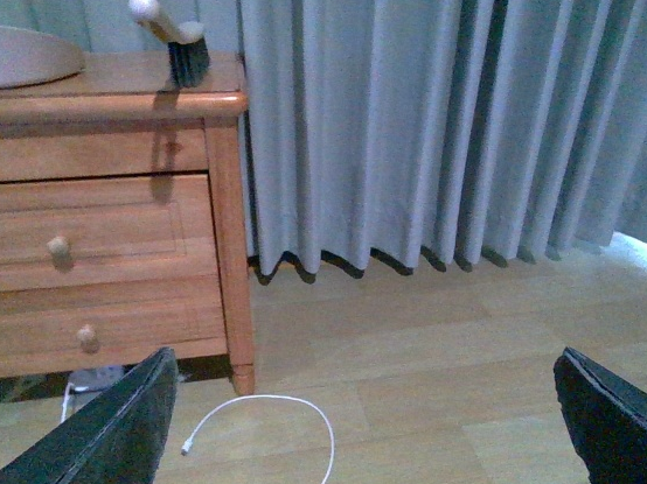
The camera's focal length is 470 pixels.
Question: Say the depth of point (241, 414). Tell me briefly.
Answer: Somewhere near 30.3 inches.

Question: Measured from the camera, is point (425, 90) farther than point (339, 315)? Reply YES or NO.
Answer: NO

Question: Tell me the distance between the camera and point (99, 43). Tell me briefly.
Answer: Around 30.3 inches.

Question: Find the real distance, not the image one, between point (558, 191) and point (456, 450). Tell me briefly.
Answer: roughly 23.4 inches

